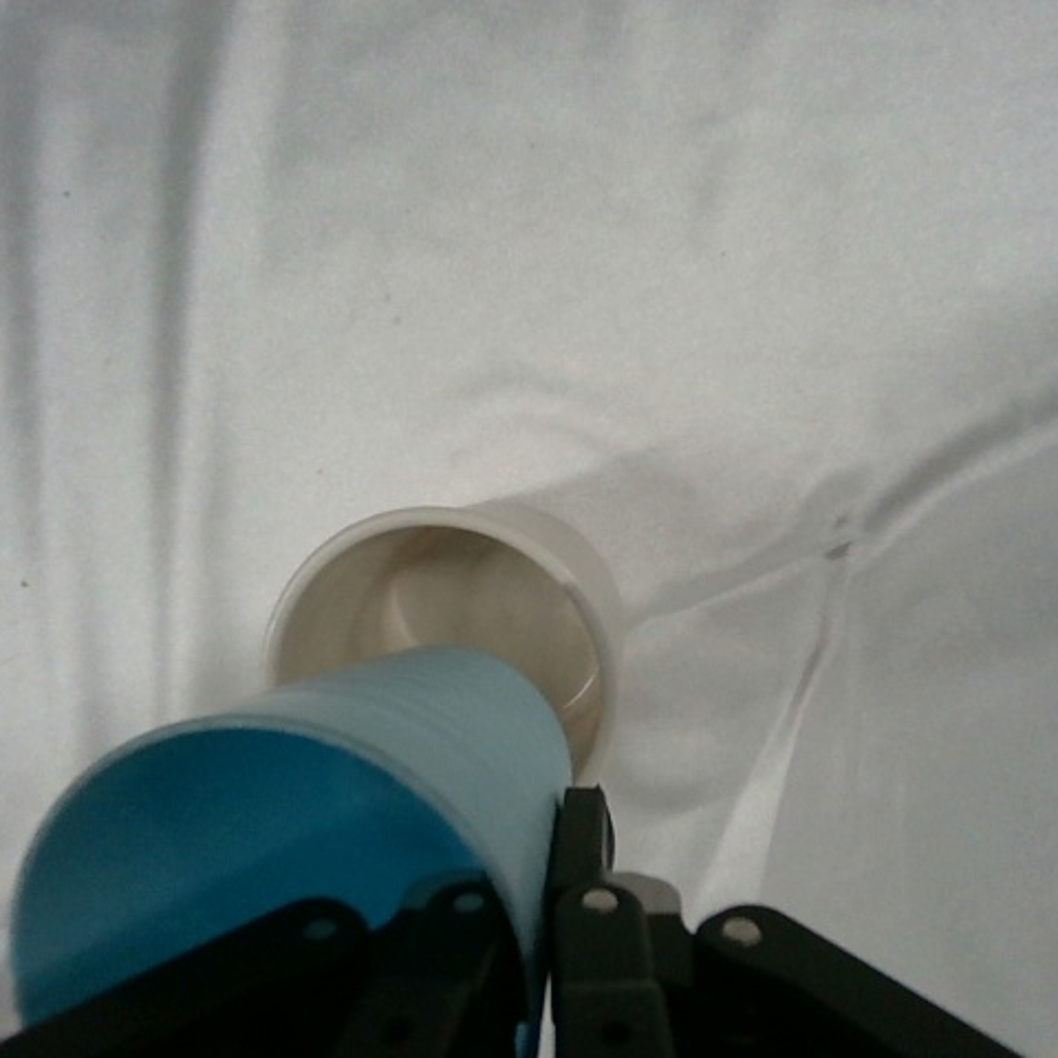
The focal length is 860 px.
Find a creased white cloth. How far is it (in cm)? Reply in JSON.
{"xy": [882, 318], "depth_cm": 28.1}
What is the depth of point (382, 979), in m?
0.094
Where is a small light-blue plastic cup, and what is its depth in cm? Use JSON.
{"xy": [309, 816], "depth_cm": 18.9}
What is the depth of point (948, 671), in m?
0.292
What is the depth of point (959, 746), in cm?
29.4
